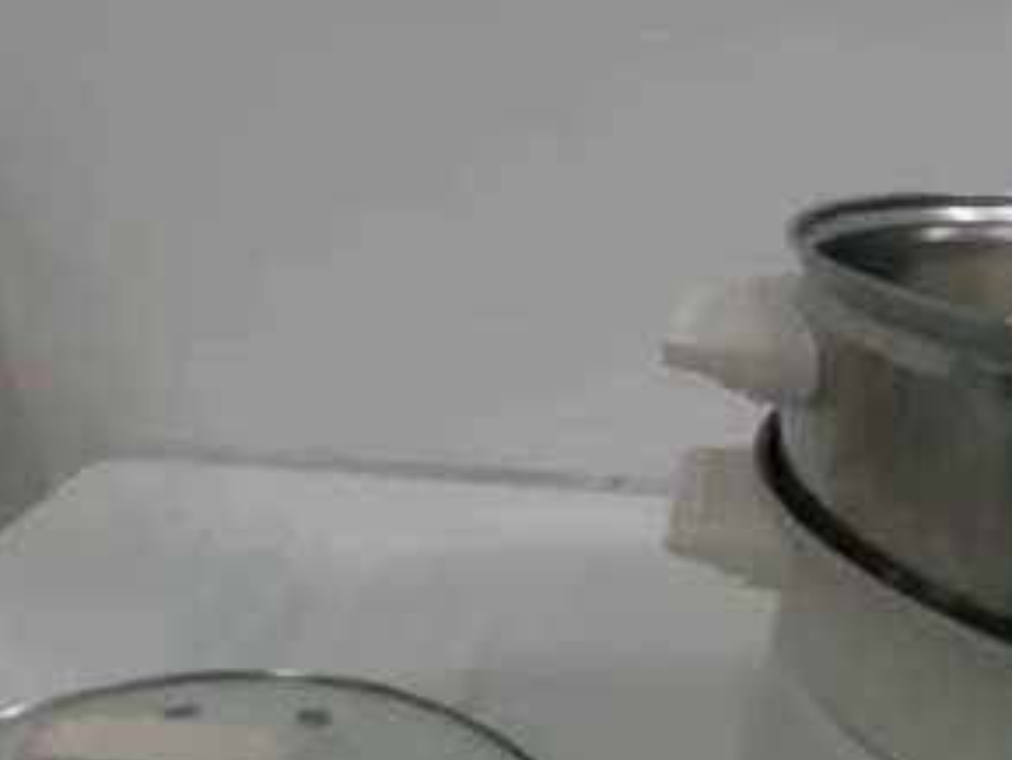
1. Let's figure out how wide the smooth white handle at (x=740, y=337) is.
4.3 cm
2. Give me the depth of the smooth white handle at (x=740, y=337).
33.1 cm
